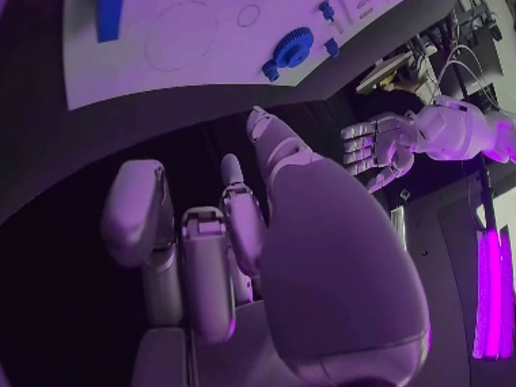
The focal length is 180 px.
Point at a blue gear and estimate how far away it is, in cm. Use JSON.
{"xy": [289, 49], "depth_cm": 21.1}
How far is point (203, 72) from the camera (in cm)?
17.1
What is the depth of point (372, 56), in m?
0.501
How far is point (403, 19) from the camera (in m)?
0.310
